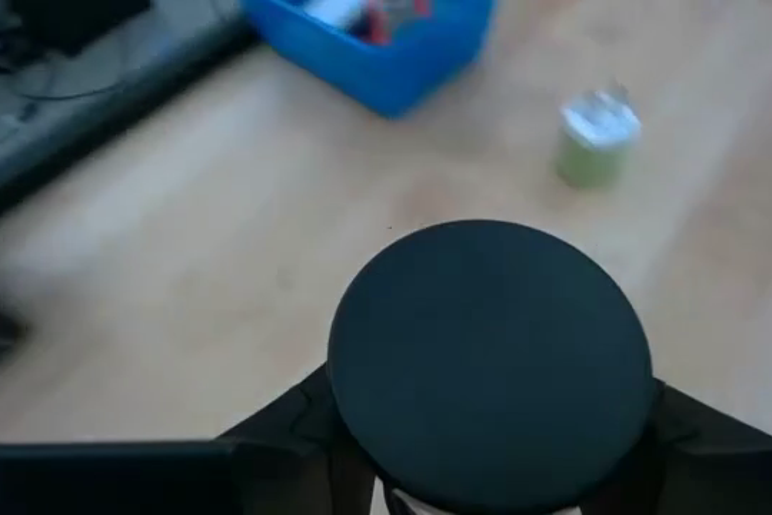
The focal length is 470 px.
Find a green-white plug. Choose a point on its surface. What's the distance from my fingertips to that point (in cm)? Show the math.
Where the fingertips would meet: at (461, 343), depth ≈ 11.0 cm
Green-white plug: at (598, 136), depth ≈ 21.6 cm
Ahead = object depth - fingertip depth = 21.6 - 11.0 = 10.6 cm
Right of the fingertips ≈ 7.4 cm
Down from the fingertips ≈ -7.8 cm
Distance = √(ahead² + right² + down²) = √(10.6² + 7.4² + (-7.8)²) = 15.1 cm
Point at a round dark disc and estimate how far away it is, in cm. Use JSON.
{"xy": [489, 366], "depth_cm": 6.7}
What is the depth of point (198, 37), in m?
0.31
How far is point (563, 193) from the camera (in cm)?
24.2
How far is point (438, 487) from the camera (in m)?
0.06
